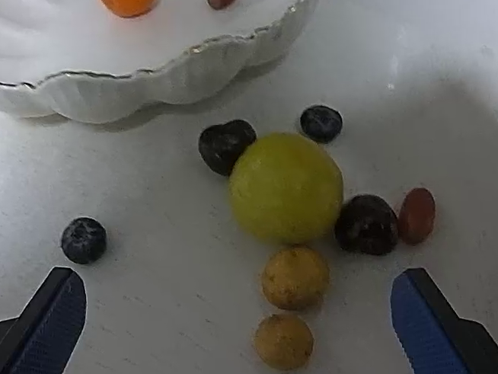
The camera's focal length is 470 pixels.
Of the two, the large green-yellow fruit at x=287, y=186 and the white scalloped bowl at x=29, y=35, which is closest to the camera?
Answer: The large green-yellow fruit is nearer.
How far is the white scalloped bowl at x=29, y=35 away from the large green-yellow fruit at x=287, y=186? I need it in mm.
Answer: About 251 mm.
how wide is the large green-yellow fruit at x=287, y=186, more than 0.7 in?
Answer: yes
